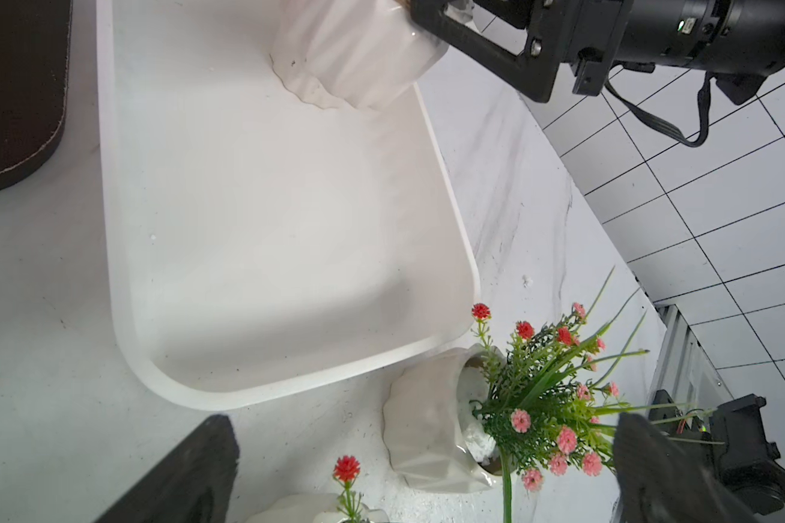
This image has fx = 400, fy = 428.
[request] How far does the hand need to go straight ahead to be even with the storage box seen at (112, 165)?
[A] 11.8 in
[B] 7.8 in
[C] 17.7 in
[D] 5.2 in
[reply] D
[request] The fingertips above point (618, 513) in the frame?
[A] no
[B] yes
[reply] B
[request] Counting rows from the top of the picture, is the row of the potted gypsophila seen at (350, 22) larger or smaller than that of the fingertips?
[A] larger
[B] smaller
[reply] B
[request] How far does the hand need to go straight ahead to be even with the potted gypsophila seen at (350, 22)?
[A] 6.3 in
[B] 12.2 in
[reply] A
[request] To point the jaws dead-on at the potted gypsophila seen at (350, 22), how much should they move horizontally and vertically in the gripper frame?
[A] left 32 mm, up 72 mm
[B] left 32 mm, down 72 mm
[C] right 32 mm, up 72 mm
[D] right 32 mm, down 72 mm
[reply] A
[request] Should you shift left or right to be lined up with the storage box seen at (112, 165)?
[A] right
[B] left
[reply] B
